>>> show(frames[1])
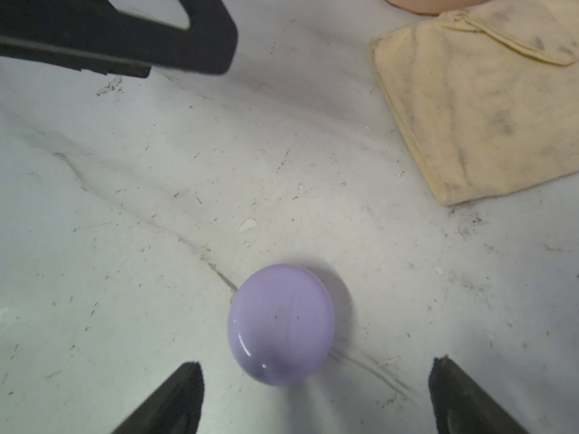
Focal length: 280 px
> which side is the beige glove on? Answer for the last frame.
right
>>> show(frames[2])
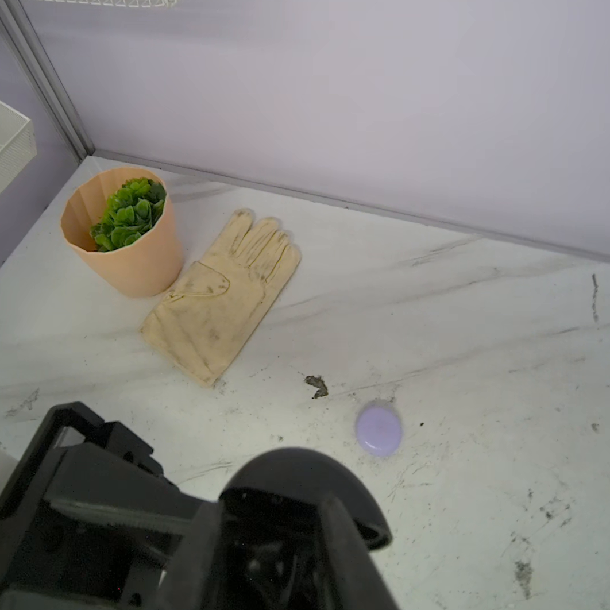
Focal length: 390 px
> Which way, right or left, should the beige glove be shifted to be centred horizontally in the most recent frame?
right
